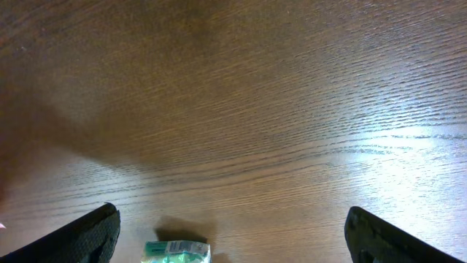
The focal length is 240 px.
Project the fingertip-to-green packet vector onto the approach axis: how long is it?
About 10.3 cm.
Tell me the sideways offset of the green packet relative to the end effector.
Left: 5.2 cm.
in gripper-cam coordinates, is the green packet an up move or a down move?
Down.
